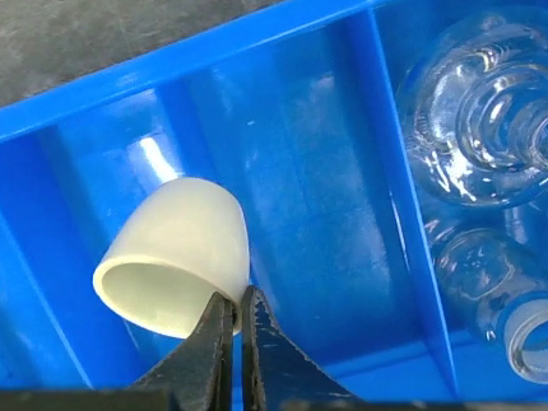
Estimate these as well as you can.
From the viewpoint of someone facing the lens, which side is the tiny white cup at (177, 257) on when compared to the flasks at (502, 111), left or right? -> Right.
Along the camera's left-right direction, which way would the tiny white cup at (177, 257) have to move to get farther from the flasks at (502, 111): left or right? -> Left.
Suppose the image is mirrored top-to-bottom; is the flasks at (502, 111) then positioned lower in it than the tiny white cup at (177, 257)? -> Yes.
